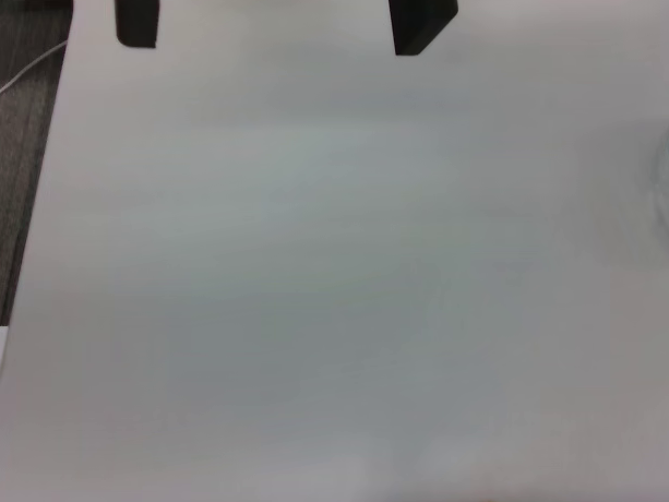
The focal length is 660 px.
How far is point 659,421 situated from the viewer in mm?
207

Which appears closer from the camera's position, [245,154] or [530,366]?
[530,366]

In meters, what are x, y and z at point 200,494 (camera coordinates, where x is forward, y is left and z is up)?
(0.210, 0.042, -0.077)

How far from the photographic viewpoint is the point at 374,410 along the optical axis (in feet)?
0.707

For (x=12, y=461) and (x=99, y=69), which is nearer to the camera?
(x=12, y=461)

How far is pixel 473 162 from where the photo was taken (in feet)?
0.818

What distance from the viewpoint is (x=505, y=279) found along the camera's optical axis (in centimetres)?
22.9

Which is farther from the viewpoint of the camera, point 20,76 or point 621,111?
point 20,76

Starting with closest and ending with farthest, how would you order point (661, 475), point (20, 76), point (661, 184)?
point (661, 475)
point (661, 184)
point (20, 76)

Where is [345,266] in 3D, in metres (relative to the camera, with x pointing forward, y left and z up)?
(0.237, -0.004, -0.006)

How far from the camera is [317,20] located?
0.283m

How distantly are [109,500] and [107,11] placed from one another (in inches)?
8.10

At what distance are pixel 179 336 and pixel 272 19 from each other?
0.143 meters

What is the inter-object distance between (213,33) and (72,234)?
0.341 feet

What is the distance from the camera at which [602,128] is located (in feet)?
0.820

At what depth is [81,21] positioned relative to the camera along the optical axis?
0.969 ft

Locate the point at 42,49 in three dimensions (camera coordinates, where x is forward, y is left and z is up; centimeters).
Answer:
(140.0, 61.0, 42.1)

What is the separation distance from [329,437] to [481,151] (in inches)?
4.71

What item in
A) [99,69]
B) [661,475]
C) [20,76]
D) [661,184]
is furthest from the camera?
[20,76]

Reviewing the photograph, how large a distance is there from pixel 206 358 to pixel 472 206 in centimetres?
10.9

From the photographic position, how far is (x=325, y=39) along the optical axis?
0.913 ft

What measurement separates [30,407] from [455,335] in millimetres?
146

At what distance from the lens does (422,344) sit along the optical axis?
223mm
